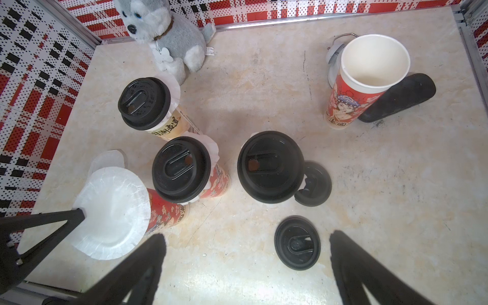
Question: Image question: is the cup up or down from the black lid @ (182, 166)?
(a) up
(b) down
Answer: (a) up

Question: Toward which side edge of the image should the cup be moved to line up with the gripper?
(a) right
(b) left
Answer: (a) right

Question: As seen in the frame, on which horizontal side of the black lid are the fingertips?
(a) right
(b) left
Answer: (a) right

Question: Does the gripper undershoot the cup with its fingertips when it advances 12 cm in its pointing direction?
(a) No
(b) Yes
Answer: (b) Yes

